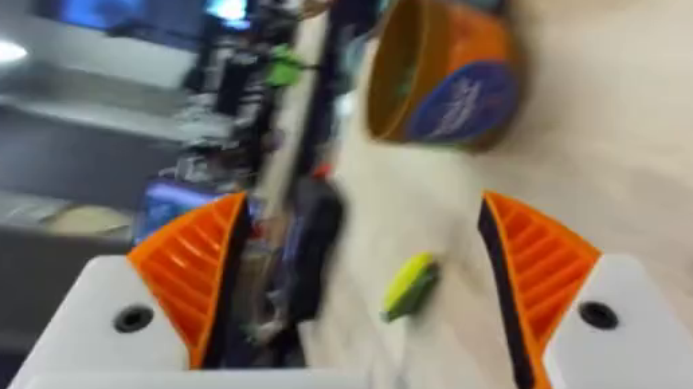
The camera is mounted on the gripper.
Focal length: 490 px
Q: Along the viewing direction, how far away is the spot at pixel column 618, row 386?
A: 95 millimeters.
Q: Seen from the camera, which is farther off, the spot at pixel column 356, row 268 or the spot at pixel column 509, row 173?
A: The spot at pixel column 356, row 268.
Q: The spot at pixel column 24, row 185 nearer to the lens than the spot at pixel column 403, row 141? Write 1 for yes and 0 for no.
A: 0
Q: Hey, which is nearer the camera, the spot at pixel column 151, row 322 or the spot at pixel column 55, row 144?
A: The spot at pixel column 151, row 322.
